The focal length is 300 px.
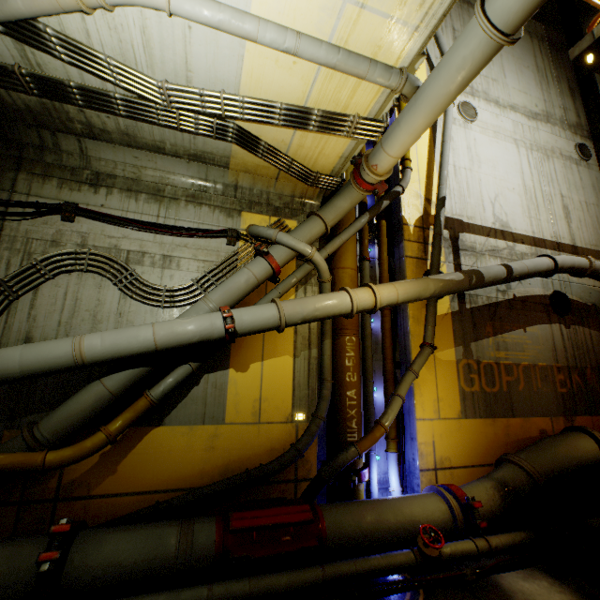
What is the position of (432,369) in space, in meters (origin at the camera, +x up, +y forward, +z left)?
(-1.71, 7.36, -3.26)

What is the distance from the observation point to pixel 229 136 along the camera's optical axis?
541cm

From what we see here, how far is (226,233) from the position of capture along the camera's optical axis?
21.2 ft

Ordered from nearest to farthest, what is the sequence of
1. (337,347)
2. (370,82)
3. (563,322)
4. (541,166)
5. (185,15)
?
1. (185,15)
2. (370,82)
3. (337,347)
4. (563,322)
5. (541,166)

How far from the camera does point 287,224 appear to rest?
22.9ft

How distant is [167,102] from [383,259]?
560 cm

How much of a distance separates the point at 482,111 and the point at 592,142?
581 centimetres

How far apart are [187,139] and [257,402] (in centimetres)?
523

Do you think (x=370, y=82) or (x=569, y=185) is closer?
(x=370, y=82)

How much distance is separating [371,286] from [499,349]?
15.9 ft

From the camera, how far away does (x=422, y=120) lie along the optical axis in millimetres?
4453

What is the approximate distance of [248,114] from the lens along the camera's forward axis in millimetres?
4918

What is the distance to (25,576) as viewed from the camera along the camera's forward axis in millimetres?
3508

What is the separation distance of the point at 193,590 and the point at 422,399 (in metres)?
5.53

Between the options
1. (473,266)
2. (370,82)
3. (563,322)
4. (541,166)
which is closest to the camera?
(370,82)

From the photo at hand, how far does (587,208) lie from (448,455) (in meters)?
10.7

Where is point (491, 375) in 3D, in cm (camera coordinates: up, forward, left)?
(-198, 788, -504)

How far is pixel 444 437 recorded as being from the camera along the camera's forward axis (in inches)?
277

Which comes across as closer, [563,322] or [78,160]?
[78,160]

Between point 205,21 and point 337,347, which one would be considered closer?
point 205,21

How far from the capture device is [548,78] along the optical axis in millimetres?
12273

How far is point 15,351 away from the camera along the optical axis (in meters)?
4.03

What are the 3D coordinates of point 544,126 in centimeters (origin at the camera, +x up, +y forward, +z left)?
(658, 1135, -924)
